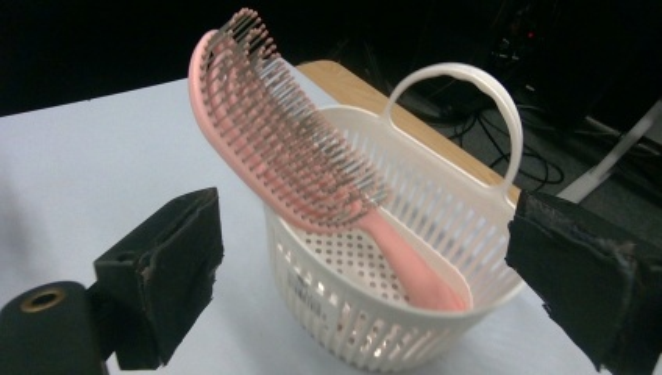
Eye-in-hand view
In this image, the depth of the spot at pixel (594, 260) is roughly 7 cm.
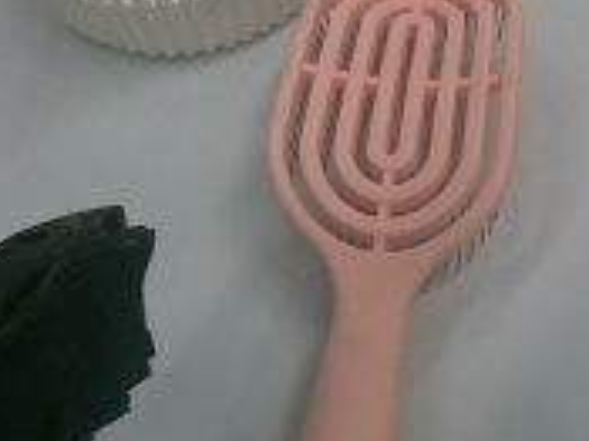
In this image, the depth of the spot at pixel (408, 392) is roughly 21 cm.
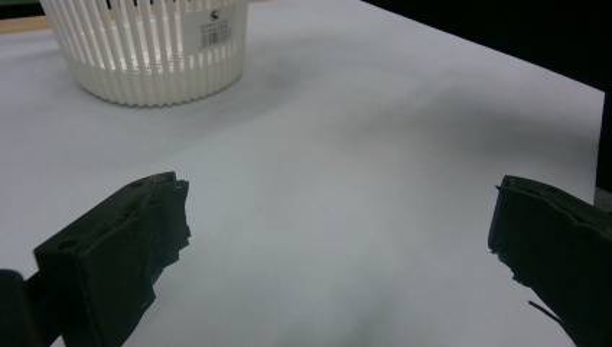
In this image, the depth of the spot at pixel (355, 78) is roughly 35 cm.
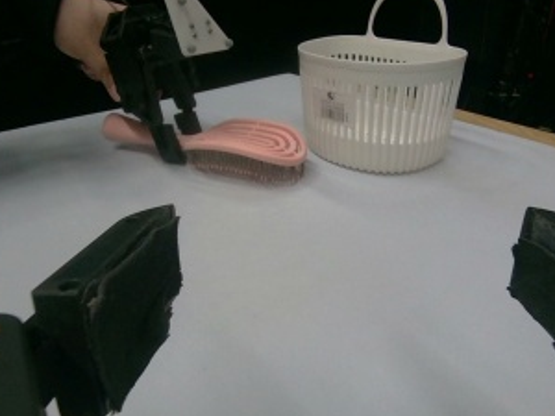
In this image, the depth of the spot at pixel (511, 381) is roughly 18 cm.
